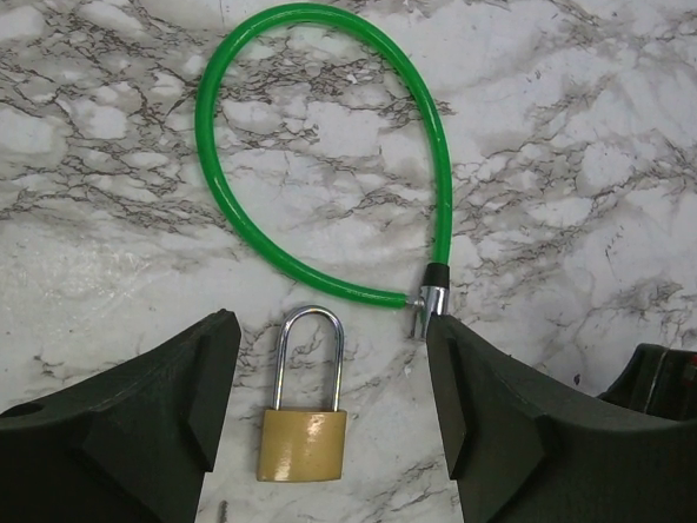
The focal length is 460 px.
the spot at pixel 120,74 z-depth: 29.1 centimetres
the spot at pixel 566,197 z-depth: 41.8 centimetres
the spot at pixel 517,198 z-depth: 39.8 centimetres
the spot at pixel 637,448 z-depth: 4.3 centimetres
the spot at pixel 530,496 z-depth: 6.7 centimetres
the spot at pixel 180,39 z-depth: 30.6 centimetres
